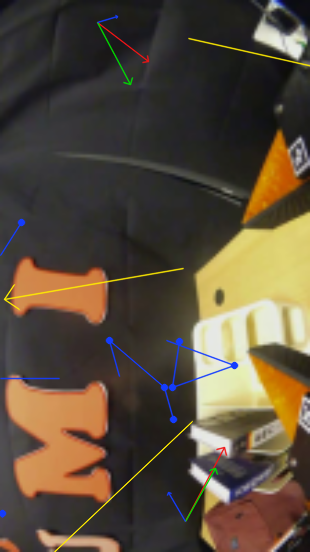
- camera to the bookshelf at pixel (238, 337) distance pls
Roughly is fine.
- About 14 inches.
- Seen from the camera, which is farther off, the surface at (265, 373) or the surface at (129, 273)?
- Probably the surface at (129, 273).
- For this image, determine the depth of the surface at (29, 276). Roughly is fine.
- That's 21 inches.
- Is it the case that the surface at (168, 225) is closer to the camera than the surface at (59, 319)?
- no
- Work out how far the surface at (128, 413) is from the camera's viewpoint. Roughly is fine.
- 20 inches from the camera.
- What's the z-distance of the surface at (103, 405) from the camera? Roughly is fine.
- About 19 inches.
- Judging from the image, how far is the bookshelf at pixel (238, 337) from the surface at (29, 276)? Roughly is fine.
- I get 23 inches.
